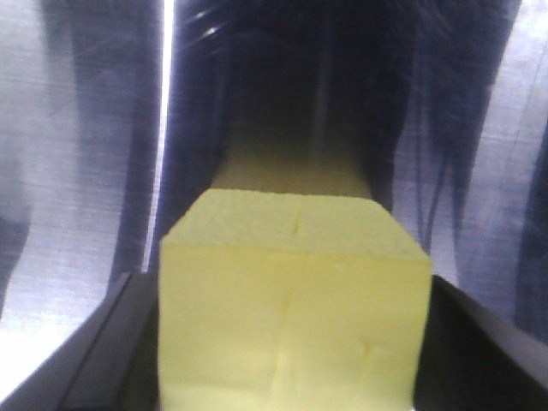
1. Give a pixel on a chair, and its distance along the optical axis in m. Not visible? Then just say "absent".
absent
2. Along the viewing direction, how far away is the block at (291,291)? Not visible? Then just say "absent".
I'd say 0.076m.
